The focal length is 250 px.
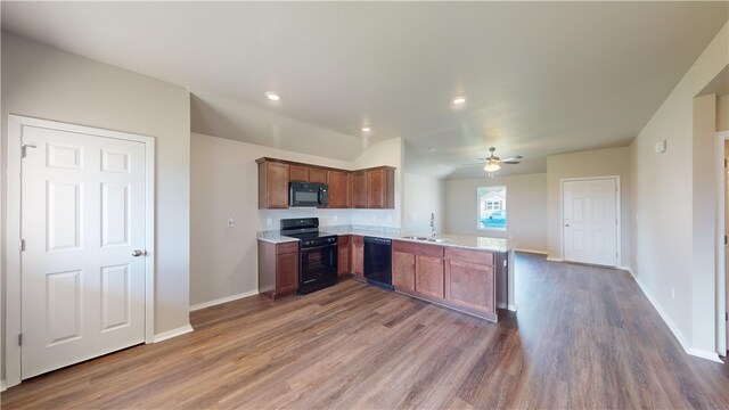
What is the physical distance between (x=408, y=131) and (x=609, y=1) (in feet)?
9.10

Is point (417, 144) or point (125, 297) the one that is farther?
point (417, 144)

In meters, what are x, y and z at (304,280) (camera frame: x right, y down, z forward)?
(-0.95, 1.20, 3.98)

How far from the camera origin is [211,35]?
6.23ft

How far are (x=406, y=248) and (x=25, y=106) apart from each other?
4.19m

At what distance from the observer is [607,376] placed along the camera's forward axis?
2074 mm

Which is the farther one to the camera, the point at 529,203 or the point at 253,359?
the point at 529,203

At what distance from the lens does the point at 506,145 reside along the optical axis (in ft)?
16.4

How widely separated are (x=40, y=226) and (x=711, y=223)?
18.9 ft

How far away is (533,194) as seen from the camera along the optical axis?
24.3 feet

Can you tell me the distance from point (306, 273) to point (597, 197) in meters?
6.39

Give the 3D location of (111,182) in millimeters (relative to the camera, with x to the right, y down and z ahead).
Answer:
(-2401, -210, 2377)

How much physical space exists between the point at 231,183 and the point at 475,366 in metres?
3.86

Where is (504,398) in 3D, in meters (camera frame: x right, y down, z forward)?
(1.04, 1.44, 1.87)

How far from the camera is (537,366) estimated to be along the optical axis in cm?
222

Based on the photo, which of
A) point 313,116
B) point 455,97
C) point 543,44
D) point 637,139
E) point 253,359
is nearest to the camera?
point 543,44

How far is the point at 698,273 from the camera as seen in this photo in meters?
2.30

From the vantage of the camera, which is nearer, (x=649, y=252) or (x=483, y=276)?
(x=483, y=276)

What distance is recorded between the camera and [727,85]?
208cm

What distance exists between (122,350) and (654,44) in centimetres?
537

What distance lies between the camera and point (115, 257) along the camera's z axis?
7.87ft

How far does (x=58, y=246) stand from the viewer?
2145mm

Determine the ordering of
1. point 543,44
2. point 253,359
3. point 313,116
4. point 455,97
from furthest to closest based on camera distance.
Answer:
1. point 313,116
2. point 455,97
3. point 253,359
4. point 543,44
